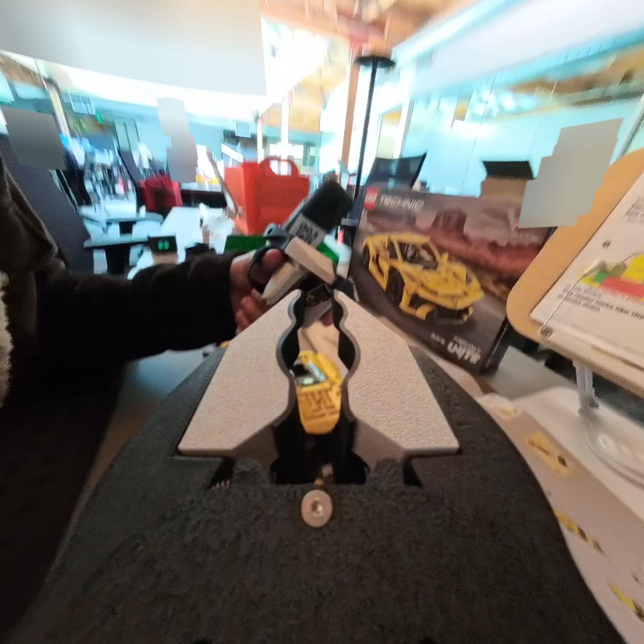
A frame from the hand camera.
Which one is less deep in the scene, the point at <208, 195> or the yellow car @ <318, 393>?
yellow car @ <318, 393>
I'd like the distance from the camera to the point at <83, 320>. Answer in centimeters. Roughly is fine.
31
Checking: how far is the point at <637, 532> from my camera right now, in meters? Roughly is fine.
0.25
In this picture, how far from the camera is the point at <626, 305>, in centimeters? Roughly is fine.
27
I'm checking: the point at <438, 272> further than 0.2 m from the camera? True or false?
True
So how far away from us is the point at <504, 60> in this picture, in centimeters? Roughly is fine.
346
